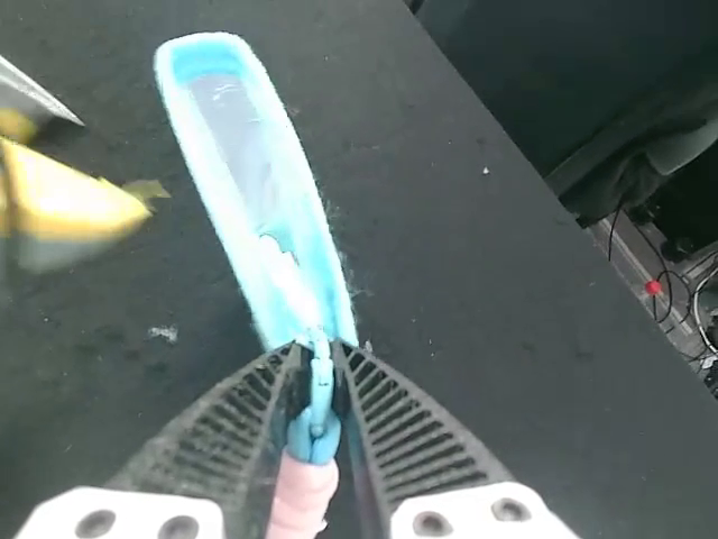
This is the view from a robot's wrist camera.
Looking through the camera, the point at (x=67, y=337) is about 0.302 metres away.
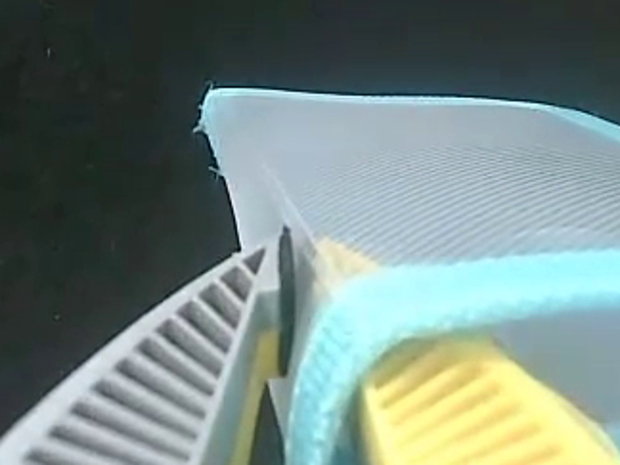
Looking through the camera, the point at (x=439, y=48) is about 0.362 metres away.
